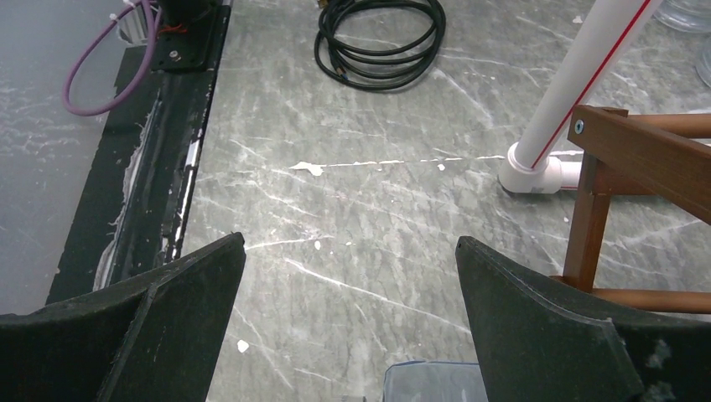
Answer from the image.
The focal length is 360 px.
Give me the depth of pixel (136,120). 417 mm
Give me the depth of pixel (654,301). 212 mm
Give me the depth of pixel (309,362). 297 mm
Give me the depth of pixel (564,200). 335 mm
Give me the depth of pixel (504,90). 393 mm
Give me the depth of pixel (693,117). 180 mm
